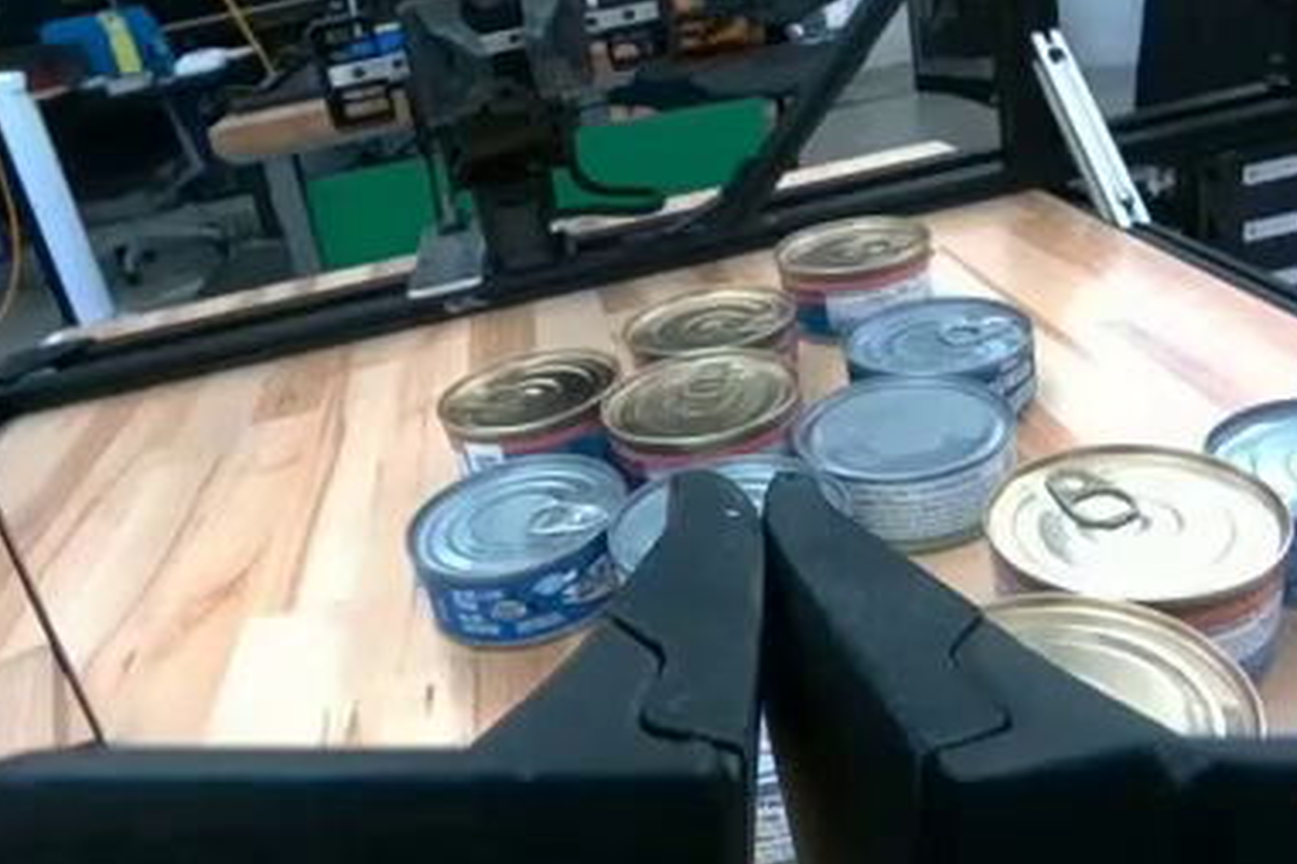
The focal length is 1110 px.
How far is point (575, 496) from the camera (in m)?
0.377
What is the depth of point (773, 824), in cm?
27.0
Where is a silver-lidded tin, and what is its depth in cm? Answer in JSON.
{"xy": [895, 432], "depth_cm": 38.1}
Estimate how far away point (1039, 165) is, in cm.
67.9
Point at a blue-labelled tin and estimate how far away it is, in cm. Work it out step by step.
Pixel: (517, 572)
Endpoints: (411, 549), (609, 549)
Size in pixels = 609 - 411 = 198 px
Real size ≈ 6.7 cm
Depth = focal length · real size / size in pixels = 1110 · 6.7 / 198 = 37.6 cm
